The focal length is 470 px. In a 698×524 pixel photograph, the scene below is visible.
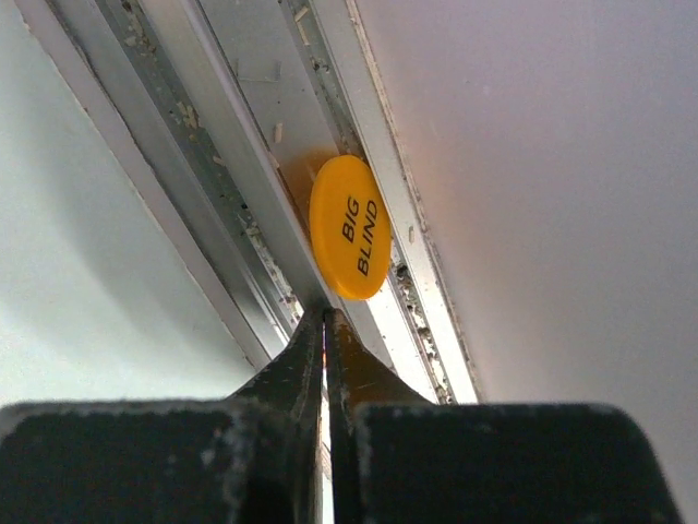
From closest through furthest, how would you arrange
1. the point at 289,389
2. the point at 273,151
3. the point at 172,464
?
the point at 172,464 → the point at 289,389 → the point at 273,151

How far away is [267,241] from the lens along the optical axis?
139mm

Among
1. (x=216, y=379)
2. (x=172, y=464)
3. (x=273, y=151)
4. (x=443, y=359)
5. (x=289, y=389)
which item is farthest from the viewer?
(x=443, y=359)

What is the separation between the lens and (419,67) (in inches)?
5.80

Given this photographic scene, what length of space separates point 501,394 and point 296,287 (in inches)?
5.35

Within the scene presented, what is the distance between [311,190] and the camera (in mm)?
159

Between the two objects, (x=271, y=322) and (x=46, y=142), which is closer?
(x=46, y=142)

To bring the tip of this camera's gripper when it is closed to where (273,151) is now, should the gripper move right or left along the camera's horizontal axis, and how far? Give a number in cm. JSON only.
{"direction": "left", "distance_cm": 1.8}

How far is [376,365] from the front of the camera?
0.316 ft

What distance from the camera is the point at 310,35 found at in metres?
0.14

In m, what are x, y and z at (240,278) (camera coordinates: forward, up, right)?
(0.137, -0.005, -0.032)

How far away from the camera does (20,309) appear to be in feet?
0.35

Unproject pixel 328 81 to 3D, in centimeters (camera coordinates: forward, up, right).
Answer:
(15.2, 5.9, -0.7)

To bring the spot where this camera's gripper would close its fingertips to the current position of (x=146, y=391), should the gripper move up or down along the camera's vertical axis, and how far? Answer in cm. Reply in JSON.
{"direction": "down", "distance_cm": 1.8}

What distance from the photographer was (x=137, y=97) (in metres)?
0.11

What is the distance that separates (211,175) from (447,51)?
0.261ft

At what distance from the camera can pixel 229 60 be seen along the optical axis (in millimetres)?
137

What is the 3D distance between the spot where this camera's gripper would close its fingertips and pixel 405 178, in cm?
5.9

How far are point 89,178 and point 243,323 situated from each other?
0.06 metres

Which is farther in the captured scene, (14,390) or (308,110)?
(308,110)

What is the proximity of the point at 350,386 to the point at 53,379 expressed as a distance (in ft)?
0.28

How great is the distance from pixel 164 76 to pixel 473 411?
11.0cm

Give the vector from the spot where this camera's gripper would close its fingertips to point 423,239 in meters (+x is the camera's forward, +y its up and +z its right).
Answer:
(0.033, 0.026, 0.035)

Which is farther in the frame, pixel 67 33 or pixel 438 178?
pixel 438 178

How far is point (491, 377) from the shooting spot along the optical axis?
0.742ft

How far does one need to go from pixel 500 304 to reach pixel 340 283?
0.08 m

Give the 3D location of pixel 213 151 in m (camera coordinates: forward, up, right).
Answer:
(0.123, 0.029, -0.036)
